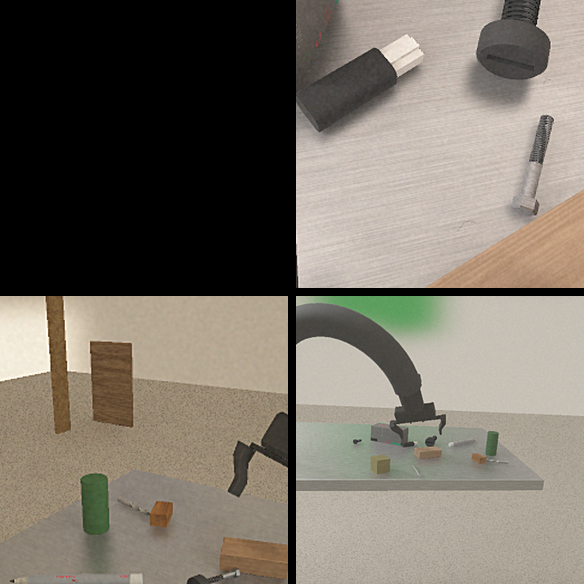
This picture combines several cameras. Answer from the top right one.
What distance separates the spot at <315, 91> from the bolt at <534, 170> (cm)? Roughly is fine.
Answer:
9 cm.
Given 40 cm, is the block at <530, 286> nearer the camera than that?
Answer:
Yep.
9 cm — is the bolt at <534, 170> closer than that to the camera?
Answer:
Nope.
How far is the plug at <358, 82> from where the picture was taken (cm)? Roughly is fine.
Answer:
21 cm.
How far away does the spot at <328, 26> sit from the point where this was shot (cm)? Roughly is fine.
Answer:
23 cm.
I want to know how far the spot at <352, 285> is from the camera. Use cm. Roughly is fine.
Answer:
19 cm.
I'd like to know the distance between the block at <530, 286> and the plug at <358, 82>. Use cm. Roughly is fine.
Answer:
10 cm.
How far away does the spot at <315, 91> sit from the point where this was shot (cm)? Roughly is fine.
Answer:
20 cm.
